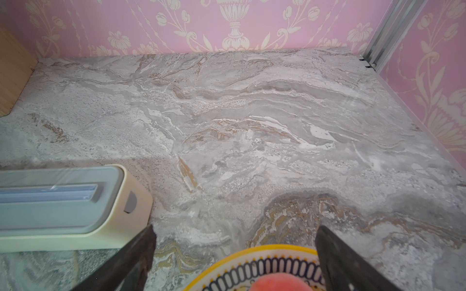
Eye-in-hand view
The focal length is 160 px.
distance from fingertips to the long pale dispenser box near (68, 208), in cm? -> Approximately 12.4 centimeters
